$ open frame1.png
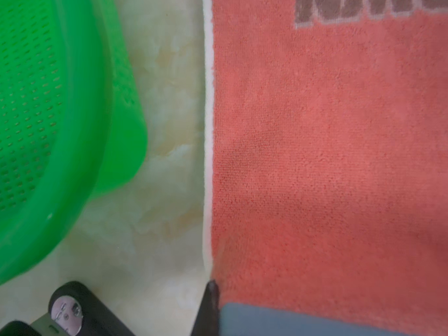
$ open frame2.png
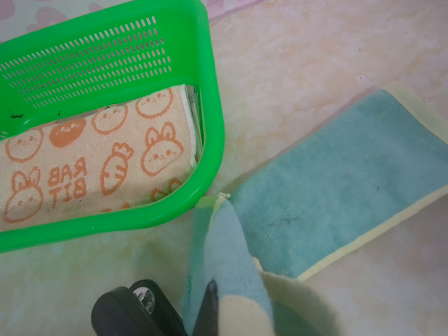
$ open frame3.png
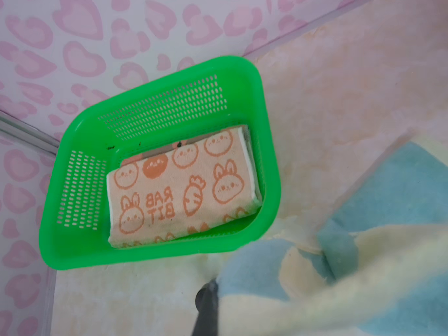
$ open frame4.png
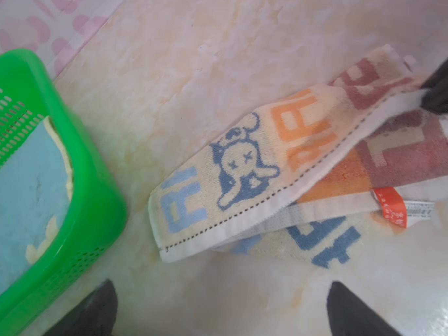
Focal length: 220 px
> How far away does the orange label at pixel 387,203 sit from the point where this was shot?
6.6 inches
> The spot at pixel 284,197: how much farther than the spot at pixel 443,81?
2.0 inches
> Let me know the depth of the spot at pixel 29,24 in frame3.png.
13.7 inches
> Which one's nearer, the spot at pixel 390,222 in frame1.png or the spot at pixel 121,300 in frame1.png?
The spot at pixel 390,222 in frame1.png
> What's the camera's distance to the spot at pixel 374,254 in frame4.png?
7.0 inches
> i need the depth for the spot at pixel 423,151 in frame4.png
7.3 inches
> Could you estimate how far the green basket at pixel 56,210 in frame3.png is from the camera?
14.0 inches
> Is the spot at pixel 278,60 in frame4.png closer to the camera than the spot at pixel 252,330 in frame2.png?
No
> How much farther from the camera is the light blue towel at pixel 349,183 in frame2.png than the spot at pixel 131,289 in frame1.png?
2.3 inches
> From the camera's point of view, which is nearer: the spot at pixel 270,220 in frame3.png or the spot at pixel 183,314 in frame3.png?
The spot at pixel 270,220 in frame3.png
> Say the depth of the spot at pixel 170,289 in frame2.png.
8.6 inches
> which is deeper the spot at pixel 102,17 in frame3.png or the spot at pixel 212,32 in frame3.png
The spot at pixel 212,32 in frame3.png
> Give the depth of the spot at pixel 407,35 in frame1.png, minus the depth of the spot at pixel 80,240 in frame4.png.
-2.2 inches
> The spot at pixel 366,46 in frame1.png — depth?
5.1 inches
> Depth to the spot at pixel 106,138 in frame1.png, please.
2.7 inches
